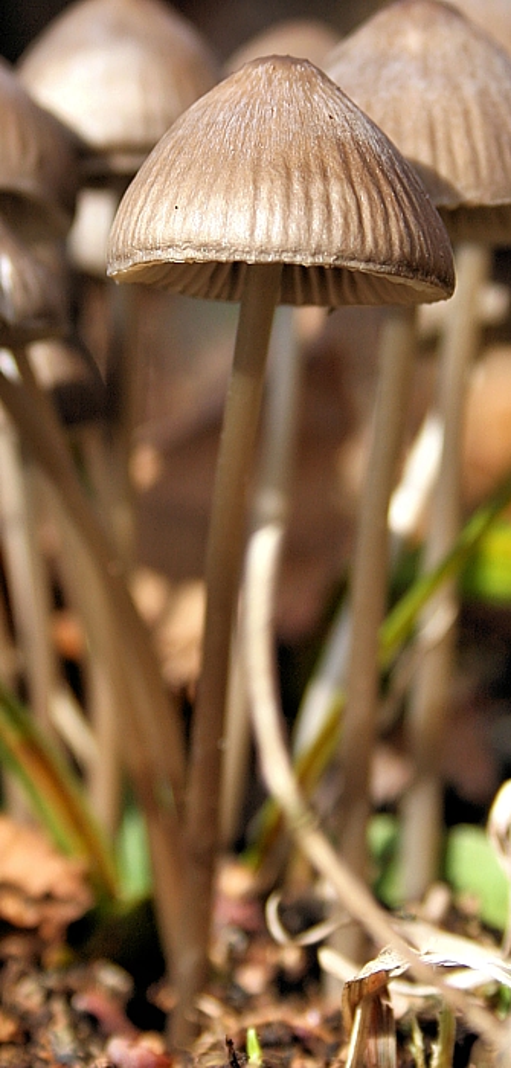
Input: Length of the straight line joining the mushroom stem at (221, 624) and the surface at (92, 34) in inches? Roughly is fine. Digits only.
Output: 3
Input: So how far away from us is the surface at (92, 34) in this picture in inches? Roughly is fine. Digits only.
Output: 7
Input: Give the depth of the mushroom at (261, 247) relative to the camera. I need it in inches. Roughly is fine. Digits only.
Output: 4
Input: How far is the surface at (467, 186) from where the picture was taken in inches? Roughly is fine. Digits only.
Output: 5
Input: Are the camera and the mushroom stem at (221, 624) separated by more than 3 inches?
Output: Yes.
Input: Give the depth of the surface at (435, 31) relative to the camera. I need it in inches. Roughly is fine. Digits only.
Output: 5
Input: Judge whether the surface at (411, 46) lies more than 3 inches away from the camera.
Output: Yes.
